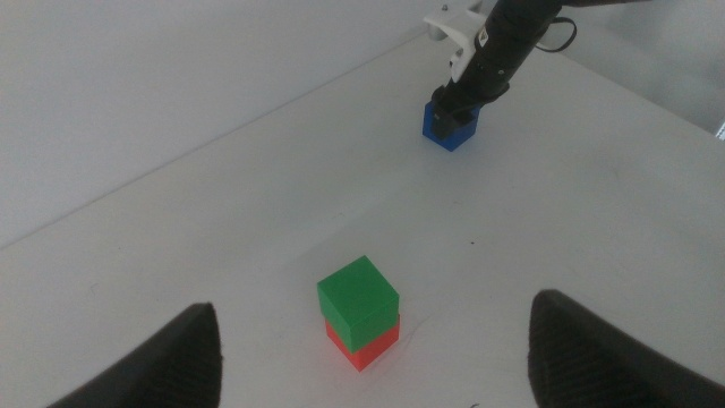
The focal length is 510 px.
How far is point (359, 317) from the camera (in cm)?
40.7
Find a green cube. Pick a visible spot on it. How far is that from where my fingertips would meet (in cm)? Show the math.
Where the fingertips would meet: pixel (384, 329), depth ~ 11.9 cm
Green cube: pixel (358, 296), depth ~ 41.8 cm
Ahead = object depth - fingertip depth = 41.8 - 11.9 = 29.9 cm
Right of the fingertips ~ -1.1 cm
Down from the fingertips ~ 4.5 cm
Distance = sqrt(ahead**2 + right**2 + down**2) = sqrt(29.9**2 + (-1.1)**2 + 4.5**2) = 30.3 cm
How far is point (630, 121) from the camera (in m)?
0.68
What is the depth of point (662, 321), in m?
0.50
